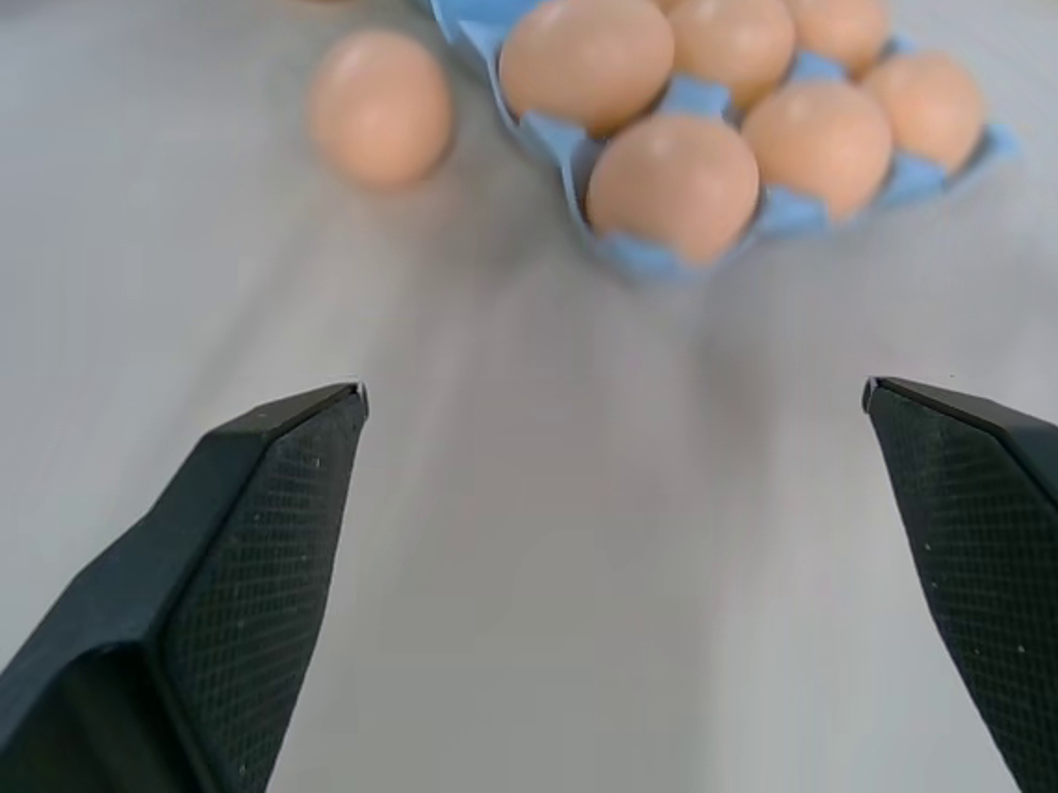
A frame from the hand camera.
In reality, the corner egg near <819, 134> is 4.0 centimetres wide.
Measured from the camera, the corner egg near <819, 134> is 19.6 centimetres away.
